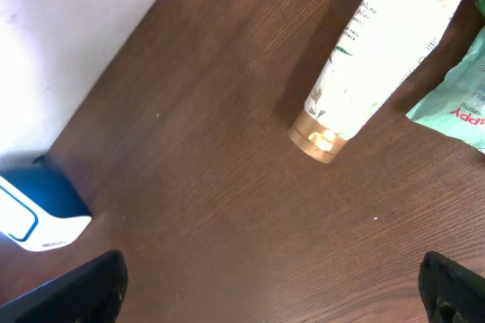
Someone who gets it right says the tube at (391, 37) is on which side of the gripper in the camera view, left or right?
right

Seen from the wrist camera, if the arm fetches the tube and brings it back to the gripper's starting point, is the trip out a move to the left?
no

